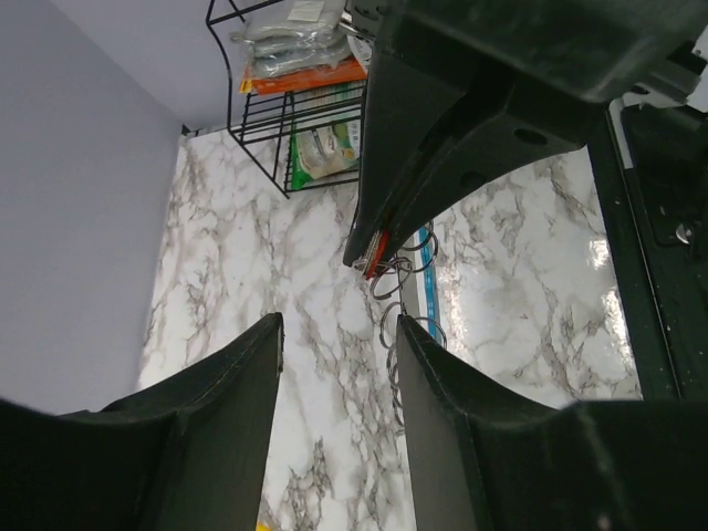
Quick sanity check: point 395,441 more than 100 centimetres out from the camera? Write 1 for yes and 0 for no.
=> 0
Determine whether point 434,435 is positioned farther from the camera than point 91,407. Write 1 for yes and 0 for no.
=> 0
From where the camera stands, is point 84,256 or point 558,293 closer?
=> Point 558,293
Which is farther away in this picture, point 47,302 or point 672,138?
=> Point 47,302
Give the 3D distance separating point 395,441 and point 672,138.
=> 44.9 centimetres
